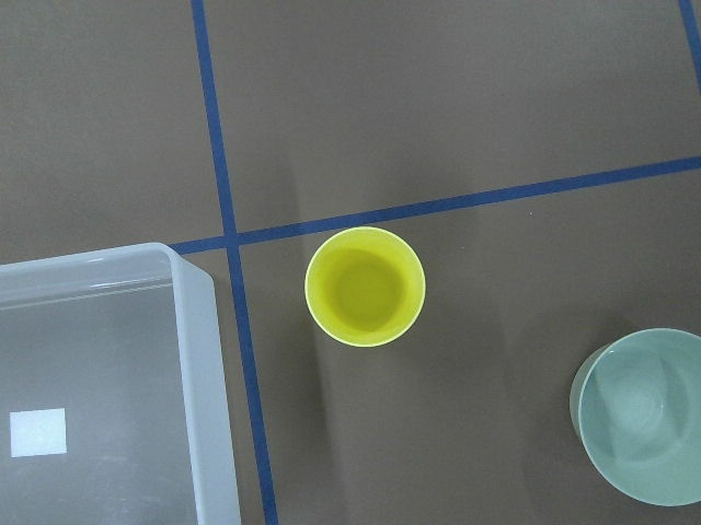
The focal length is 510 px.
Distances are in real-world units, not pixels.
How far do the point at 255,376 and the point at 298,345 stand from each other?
1.65 inches

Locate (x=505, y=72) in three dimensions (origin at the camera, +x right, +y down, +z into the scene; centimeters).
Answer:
(12.7, -15.8, 41.8)

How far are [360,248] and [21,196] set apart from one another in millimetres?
290

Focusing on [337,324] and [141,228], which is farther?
[141,228]

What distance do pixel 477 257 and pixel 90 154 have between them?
0.329m

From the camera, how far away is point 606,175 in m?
0.408

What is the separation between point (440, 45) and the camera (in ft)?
1.383

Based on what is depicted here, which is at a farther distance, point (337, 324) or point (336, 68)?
point (336, 68)

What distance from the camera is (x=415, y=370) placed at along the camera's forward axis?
0.401m

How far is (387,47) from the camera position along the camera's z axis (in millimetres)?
423

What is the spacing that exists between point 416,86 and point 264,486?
0.342 meters

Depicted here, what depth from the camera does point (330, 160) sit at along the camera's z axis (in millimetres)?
417

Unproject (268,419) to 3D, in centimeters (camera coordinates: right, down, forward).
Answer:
(-6.5, 12.1, 40.1)

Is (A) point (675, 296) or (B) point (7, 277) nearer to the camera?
(B) point (7, 277)

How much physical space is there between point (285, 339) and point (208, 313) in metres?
0.065

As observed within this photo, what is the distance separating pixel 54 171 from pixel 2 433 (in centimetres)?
21.6

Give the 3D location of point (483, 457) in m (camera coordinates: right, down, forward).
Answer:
(0.102, 0.149, 0.393)

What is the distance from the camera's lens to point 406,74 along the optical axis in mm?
420

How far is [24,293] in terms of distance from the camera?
1.315 feet

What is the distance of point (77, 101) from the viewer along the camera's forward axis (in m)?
0.428

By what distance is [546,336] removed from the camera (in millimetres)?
400
